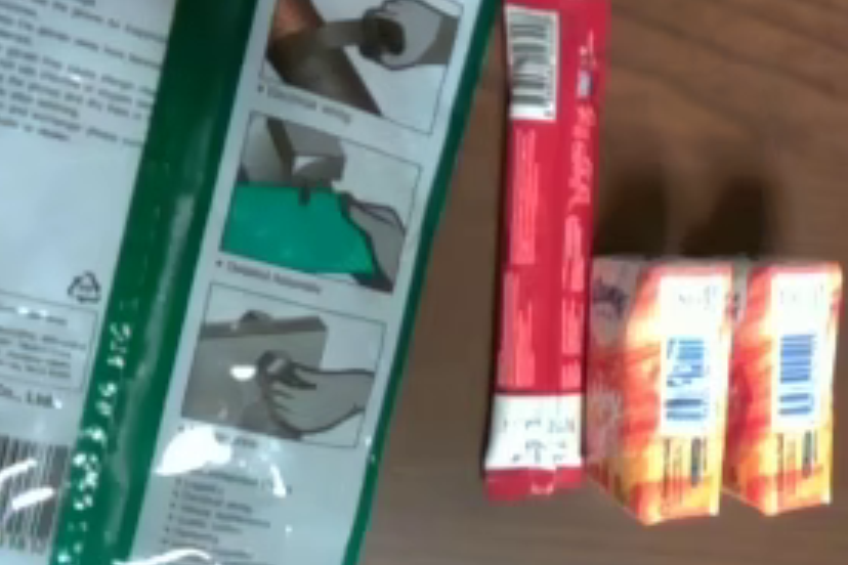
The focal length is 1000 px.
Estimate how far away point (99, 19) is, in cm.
25.5
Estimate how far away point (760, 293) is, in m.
0.285
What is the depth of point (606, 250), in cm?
32.2
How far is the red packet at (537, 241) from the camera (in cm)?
31.4
